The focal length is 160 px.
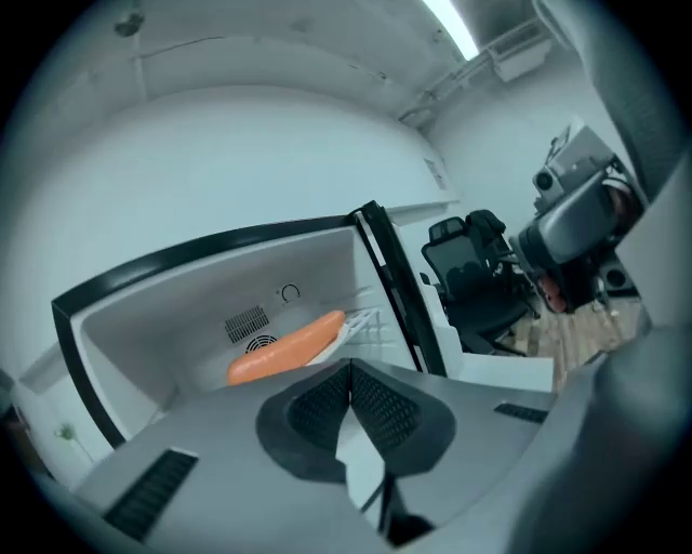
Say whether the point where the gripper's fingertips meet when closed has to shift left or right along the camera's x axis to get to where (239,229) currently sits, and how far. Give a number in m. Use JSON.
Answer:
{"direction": "left", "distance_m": 0.122}

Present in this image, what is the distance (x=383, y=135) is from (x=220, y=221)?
1980 millimetres

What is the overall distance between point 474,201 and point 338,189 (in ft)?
8.196

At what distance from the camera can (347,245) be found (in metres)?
0.296

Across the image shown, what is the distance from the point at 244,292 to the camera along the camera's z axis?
0.310m

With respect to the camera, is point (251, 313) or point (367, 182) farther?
point (367, 182)

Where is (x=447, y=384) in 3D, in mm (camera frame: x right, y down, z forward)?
(48, 53, 64)

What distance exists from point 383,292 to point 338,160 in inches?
50.53

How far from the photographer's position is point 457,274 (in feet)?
3.720

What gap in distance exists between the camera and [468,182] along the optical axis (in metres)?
2.109

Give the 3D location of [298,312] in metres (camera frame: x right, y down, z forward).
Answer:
(-0.120, 0.088, 0.387)

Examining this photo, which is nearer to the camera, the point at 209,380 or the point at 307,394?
the point at 307,394

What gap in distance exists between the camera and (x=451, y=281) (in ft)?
3.781

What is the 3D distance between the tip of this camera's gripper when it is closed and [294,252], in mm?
180

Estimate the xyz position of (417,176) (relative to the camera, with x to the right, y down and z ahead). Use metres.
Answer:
(0.848, -1.211, 1.716)

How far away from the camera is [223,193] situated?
70.0cm

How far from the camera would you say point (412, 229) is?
5.120ft

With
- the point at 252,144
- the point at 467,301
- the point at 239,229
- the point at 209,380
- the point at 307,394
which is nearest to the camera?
the point at 307,394

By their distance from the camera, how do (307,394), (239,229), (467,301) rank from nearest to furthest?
(307,394) < (239,229) < (467,301)

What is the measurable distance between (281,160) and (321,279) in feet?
3.295

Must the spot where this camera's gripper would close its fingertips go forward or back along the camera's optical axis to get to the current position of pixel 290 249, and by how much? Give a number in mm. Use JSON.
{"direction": "forward", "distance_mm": 104}

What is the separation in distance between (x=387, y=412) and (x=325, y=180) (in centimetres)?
123.6

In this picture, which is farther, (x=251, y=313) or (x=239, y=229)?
(x=251, y=313)

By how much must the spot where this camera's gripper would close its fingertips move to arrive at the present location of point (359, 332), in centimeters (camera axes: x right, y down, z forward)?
(1.8, 7.3, 24.5)

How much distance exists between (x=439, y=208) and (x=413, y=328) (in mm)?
2275

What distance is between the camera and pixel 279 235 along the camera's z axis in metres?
0.182

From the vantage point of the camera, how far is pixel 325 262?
1.121 ft
